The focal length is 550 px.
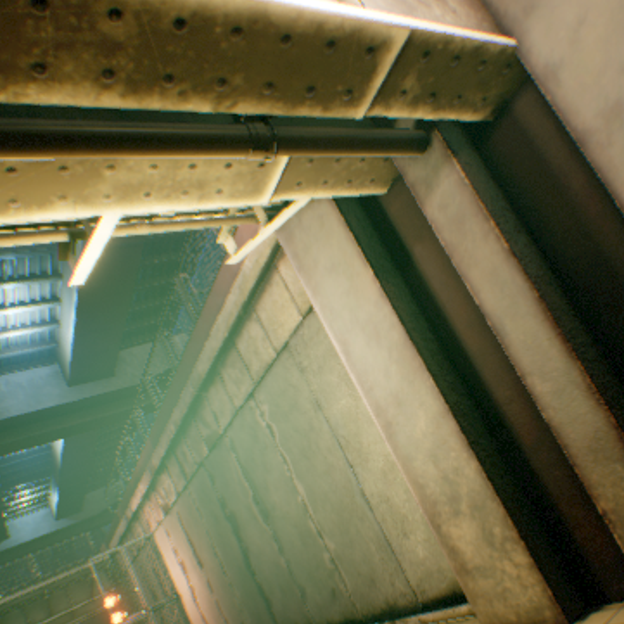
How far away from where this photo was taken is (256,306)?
9.83 metres

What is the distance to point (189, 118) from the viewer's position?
15.3 ft

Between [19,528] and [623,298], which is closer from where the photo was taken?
[623,298]

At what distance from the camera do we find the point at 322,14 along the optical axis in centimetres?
318

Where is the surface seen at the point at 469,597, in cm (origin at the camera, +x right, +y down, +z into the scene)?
(172, 312, 550)

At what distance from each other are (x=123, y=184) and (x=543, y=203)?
3.20m

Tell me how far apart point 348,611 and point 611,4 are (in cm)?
951

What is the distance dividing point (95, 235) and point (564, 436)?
14.2ft

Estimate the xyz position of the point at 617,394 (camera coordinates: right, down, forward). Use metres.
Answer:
(2.40, 0.64, 3.99)

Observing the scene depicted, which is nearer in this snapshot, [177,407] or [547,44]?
[547,44]

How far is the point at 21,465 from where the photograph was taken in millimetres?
38145

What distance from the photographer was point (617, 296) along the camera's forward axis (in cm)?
405

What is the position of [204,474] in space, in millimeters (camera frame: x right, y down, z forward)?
(-2648, 4158, 14022)

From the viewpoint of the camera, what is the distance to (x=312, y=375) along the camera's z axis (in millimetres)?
8845

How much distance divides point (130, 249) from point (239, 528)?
11.9 metres

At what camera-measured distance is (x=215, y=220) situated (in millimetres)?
6719

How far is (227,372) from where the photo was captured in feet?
37.4

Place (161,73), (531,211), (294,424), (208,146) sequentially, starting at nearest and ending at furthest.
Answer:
(161,73) < (208,146) < (531,211) < (294,424)

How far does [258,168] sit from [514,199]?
214 centimetres

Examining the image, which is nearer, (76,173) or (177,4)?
(177,4)

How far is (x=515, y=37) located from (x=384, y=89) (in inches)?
43.6

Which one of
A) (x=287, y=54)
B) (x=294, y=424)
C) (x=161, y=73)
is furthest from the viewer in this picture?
(x=294, y=424)

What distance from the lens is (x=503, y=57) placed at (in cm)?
415
